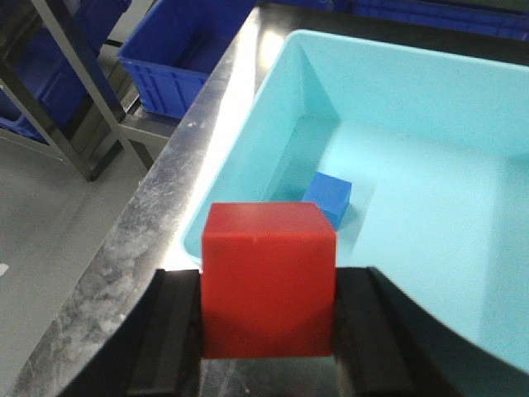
<question>Tell me the width of the red cube at x=269, y=277 in the real world. A rough figure will do. Reply in plain English.</question>
<answer>In reality, the red cube at x=269, y=277 is 3 cm wide.</answer>
<question>From the camera, how far is the red cube at x=269, y=277? A rough figure will do. Reply in plain English.</question>
<answer>The camera sees the red cube at x=269, y=277 at a depth of 10 cm.</answer>
<question>Estimate the distance that separates the red cube at x=269, y=277 and the small blue cube at x=329, y=197. A rough figure will do. Reply in plain English.</question>
<answer>The distance separating the red cube at x=269, y=277 and the small blue cube at x=329, y=197 is roughly 26 cm.</answer>
